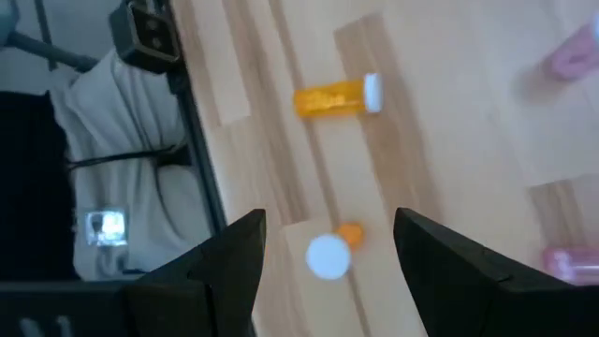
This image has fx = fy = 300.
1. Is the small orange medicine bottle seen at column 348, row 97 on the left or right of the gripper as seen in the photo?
Right
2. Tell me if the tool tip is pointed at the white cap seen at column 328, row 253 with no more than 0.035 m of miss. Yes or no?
No
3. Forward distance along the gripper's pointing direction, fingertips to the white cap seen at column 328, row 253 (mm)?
55 mm
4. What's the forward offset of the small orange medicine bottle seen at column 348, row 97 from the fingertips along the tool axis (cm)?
12.7 cm
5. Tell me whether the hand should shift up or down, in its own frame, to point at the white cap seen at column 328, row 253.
Down
